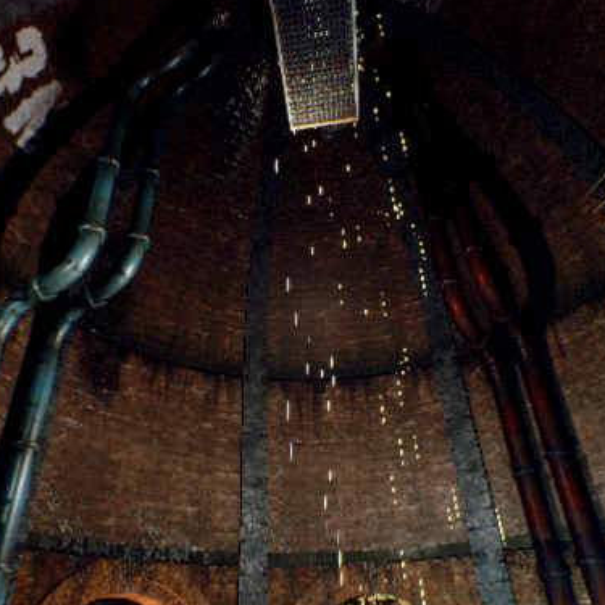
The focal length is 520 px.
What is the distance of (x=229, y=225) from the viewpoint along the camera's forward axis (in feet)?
53.0

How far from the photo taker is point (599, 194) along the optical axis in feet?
40.4

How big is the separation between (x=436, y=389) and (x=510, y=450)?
2719 mm

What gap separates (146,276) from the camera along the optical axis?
14460 mm

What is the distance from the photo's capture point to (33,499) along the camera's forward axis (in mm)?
9635

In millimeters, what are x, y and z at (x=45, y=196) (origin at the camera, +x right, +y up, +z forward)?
(-6091, 2476, 12247)

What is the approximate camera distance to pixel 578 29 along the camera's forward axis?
12004 mm

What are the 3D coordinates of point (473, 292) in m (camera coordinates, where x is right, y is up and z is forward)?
(4.82, 0.22, 14.81)

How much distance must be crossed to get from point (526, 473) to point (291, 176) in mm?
10719

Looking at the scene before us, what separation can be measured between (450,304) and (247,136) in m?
8.13

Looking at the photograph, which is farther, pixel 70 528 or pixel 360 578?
pixel 360 578

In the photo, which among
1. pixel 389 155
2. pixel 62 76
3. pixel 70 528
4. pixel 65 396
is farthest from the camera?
pixel 389 155

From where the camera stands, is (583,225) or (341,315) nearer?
(583,225)

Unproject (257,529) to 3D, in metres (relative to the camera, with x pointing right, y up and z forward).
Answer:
(-1.11, -5.56, 12.18)

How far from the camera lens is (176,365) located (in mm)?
13977

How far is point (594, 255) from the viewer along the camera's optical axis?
40.9 feet

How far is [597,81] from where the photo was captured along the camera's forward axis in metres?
12.1

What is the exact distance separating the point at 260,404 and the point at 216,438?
1550 mm

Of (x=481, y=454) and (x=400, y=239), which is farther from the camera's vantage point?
(x=400, y=239)

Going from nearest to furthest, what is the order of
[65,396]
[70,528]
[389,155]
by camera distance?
[70,528]
[65,396]
[389,155]

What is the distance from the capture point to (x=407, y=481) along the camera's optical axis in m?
13.0

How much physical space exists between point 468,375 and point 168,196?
983 centimetres

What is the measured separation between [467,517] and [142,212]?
1029cm
